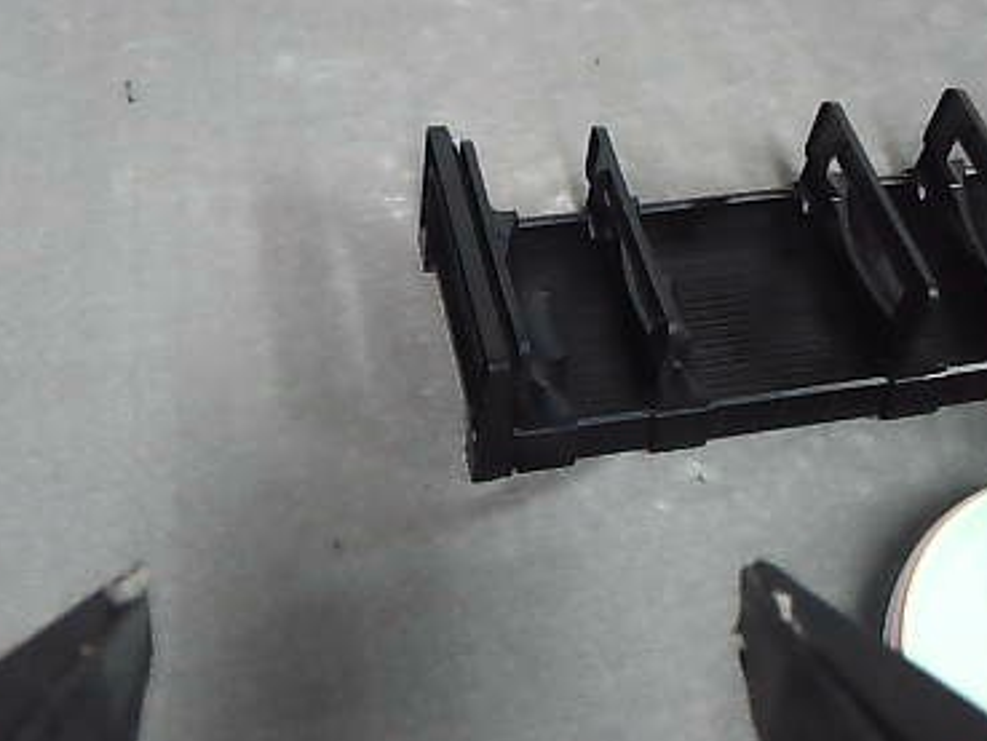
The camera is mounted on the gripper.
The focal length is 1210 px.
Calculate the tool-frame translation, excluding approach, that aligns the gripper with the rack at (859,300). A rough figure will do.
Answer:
Move 0.17 m to the right and 0.10 m down.
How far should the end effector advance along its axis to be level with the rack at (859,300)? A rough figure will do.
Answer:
I'd say 0.37 m.
